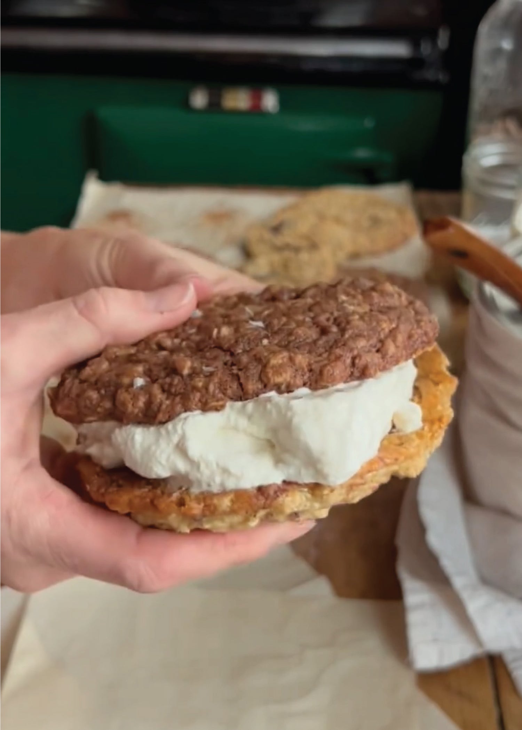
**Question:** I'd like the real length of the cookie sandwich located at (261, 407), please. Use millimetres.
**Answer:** about 103 millimetres

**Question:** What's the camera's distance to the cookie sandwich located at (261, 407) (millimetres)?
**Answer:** about 348 millimetres

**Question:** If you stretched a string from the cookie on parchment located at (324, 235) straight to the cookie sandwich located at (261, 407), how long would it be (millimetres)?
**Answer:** about 294 millimetres

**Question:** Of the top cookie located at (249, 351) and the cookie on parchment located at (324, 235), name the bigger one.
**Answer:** the top cookie

